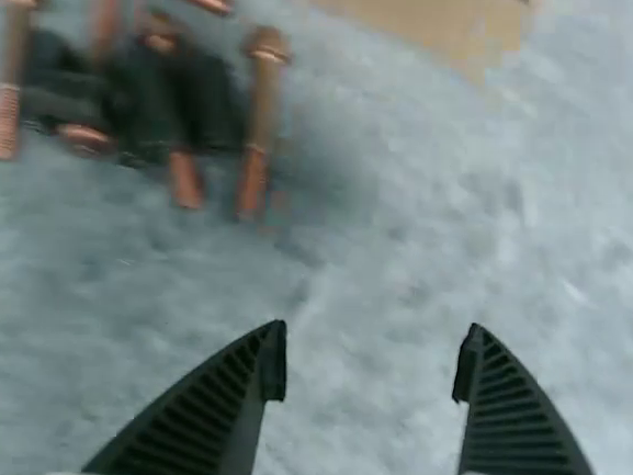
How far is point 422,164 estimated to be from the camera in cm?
20.0

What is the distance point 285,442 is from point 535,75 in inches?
6.99

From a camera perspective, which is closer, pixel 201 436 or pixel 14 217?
pixel 201 436

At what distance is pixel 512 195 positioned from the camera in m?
0.198

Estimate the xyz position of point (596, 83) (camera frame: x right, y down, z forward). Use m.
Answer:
(0.113, -0.062, 0.201)

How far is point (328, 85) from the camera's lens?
203 mm

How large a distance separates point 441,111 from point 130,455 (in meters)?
0.169

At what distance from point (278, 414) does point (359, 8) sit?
0.548 feet

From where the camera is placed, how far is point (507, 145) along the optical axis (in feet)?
0.655

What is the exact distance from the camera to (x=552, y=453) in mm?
82

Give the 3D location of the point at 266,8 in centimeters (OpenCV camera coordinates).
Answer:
(-2.1, -9.4, 20.6)

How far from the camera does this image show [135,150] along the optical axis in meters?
0.191

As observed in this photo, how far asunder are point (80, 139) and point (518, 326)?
0.184m

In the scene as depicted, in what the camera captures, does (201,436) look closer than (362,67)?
Yes

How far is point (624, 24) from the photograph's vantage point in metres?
0.203

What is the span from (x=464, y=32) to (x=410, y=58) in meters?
0.023

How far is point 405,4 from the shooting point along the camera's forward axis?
0.186m

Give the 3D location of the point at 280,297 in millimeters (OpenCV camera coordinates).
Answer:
(-14, 24, 196)

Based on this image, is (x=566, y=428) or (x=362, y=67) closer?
(x=566, y=428)

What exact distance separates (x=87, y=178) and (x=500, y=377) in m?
0.173

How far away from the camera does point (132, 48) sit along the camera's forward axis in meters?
0.204
